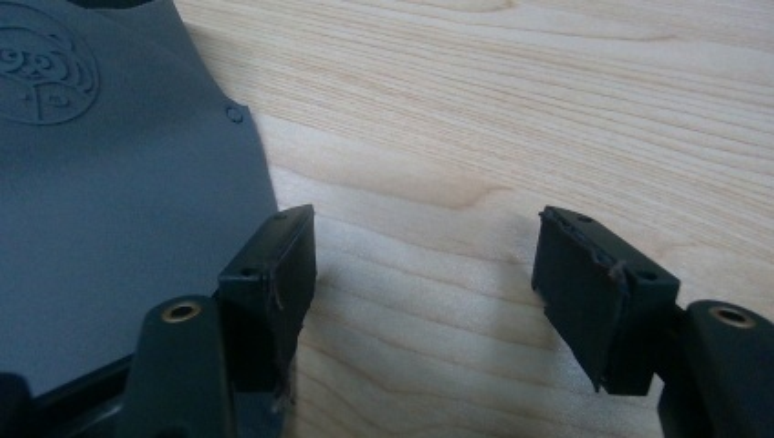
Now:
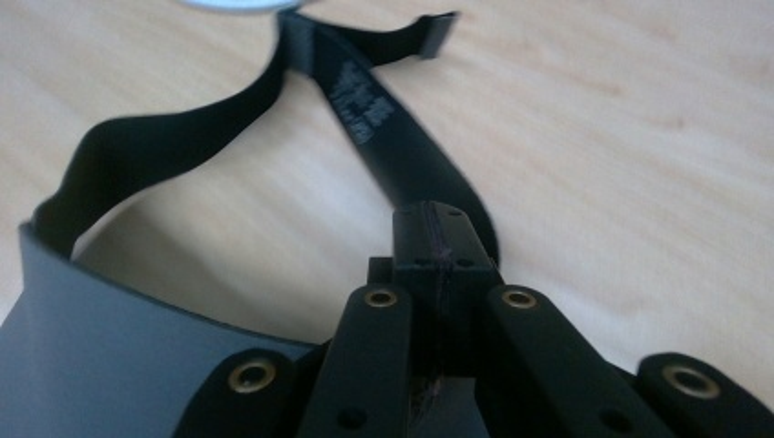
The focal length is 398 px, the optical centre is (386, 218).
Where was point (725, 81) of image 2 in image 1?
out of view
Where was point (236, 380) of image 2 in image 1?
on the gripper
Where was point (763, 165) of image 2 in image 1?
[606, 24]
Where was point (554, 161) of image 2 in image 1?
[371, 69]
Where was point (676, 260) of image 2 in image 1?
[527, 137]
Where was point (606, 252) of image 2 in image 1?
[444, 148]
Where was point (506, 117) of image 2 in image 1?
[312, 39]
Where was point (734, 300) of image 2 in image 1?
[601, 163]
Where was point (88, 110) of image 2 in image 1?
out of view
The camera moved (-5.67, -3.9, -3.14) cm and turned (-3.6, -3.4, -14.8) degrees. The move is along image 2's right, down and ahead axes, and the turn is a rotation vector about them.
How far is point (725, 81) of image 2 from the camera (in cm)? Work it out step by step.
In image 1: out of view, so can't triangulate
Depth by eye ≈ 20.8 cm
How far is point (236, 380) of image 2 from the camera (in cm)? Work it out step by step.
In image 1: it moves with the camera, so can't triangulate
Depth by eye ≈ 5.5 cm
